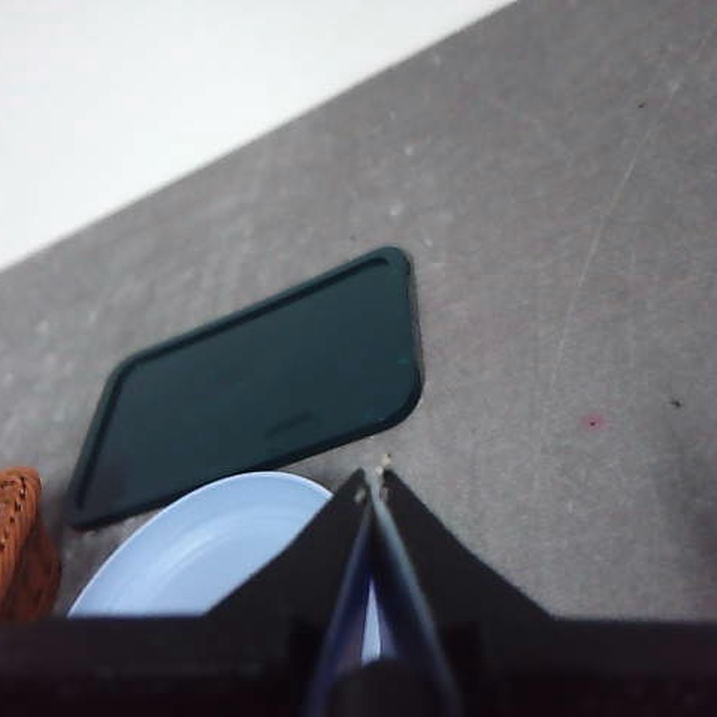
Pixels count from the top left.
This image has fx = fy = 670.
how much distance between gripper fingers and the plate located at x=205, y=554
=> Around 0.295 m, I'd say.
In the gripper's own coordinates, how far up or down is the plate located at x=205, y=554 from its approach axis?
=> The gripper should go 0.175 m down.
